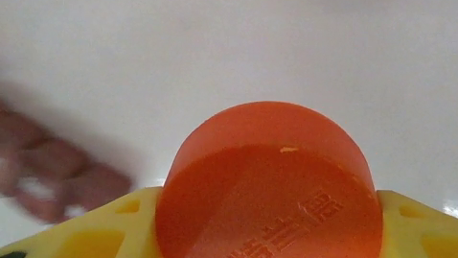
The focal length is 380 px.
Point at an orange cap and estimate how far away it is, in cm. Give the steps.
Pixel: (269, 222)
Edges: (157, 204), (378, 204)
Size in pixels = 378 − 157 = 221 px
True size ≈ 4.5 cm
Depth = focal length × true size ÷ size in pixels = 380 × 4.5 ÷ 221 = 7.7 cm
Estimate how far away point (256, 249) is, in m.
0.08
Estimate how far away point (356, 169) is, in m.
0.08
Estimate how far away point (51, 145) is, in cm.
20.1
